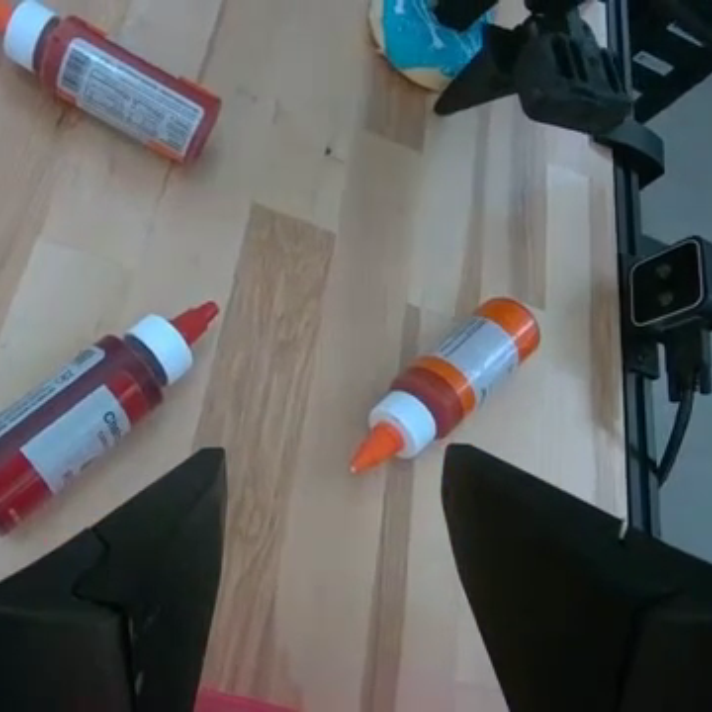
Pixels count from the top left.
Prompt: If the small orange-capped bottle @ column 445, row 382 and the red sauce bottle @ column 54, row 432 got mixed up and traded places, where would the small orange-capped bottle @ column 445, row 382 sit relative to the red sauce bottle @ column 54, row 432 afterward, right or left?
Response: left

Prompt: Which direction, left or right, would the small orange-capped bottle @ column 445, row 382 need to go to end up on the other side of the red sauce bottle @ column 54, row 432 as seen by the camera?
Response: left

